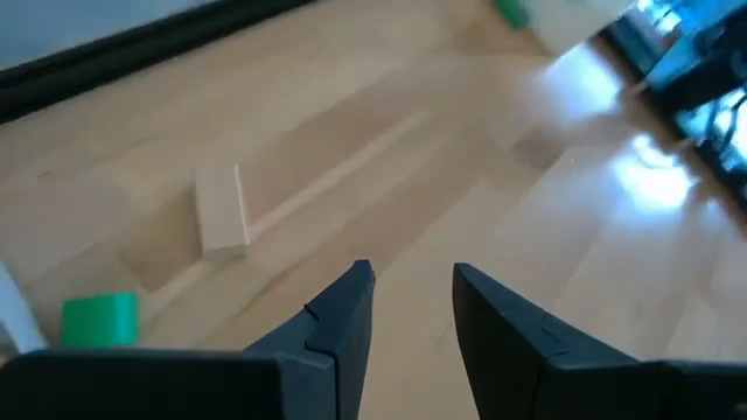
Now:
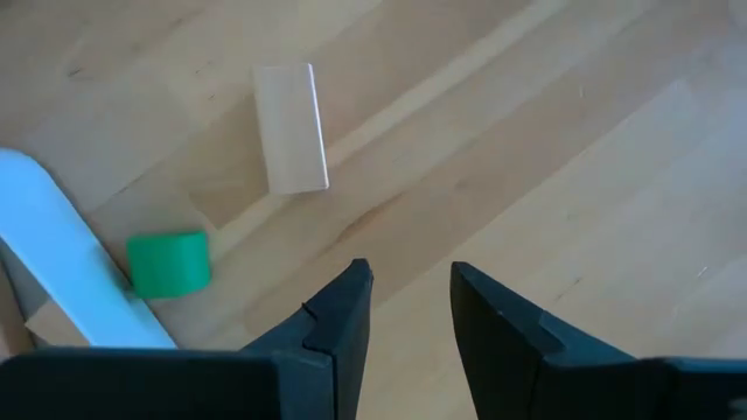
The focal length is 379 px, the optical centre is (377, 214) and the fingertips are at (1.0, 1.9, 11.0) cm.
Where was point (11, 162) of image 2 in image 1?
out of view
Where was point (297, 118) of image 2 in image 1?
[226, 197]
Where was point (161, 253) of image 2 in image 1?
[99, 309]
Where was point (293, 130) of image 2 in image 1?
[223, 204]
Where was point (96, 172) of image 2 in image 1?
[45, 247]
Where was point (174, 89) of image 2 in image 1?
[127, 185]
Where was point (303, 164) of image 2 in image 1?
[230, 228]
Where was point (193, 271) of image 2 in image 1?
[124, 326]
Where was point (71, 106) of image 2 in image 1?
[36, 198]
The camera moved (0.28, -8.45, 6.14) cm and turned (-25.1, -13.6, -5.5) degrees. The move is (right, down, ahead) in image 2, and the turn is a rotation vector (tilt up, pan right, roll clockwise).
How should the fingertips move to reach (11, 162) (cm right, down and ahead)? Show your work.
In image 1: out of view, so can't triangulate
Estimated depth ≈ 17.0 cm
Right of the camera ≈ -16.6 cm
Down from the camera ≈ -2.3 cm
From the fingertips = (right, down, depth) − fingertips = (-16.6, -2.3, 17.0) − (1.0, 1.9, 11.0) = (-17.6, -4.2, 6.0) cm
Between the fingers? no
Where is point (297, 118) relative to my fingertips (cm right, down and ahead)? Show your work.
In image 1: (226, 197)
Lens distortion: small
With the camera's turn undone = (226, 197) rotated by (25.1, 13.6, 5.5) degrees = (322, 10)
Parallax in y = 10 − 118 = -108 px
Pixels from centre = 10 − 214 = -204 px
Depth = (focal length × move down − pixels from centre × move ahead) / parallax = (379 × (-8.45) − (-204) × 6.14) / (-108) = (-3202.55 − (-1252.56)) / (-108) = -1949.99 / (-108) = 18.1 cm
Right of the camera = (x − centre x) × depth / focal length = (297 − 377) × 18.1 / 379 = -3.8 cm
Down from the camera = (y − centre y) × depth / focal length = (118 − 214) × 18.1 / 379 = -4.6 cm
From the fingertips = (right, down, depth) − fingertips = (-3.8, -4.6, 18.1) − (1.0, 1.9, 11.0) = (-4.8, -6.5, 7.1) cm
Between the fingers? no
